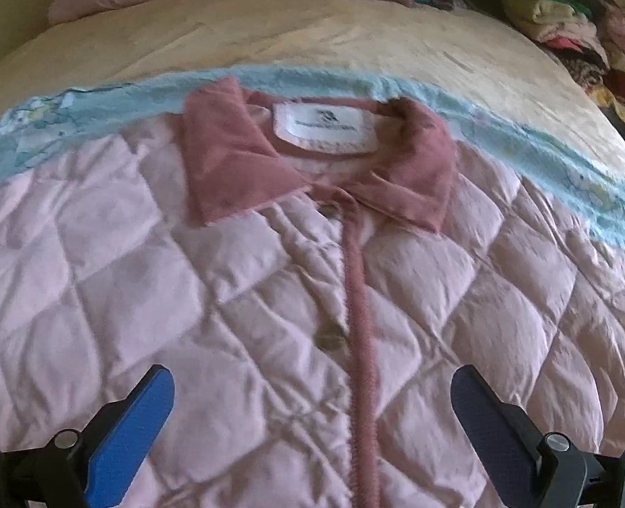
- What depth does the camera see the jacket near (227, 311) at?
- 0.171 metres.
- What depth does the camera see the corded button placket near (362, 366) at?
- 0.160 metres.
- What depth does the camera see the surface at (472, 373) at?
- 0.092 metres.
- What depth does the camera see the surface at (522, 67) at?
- 0.645 metres.
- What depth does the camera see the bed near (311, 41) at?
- 0.497 metres.
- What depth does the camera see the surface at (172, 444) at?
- 0.125 metres.
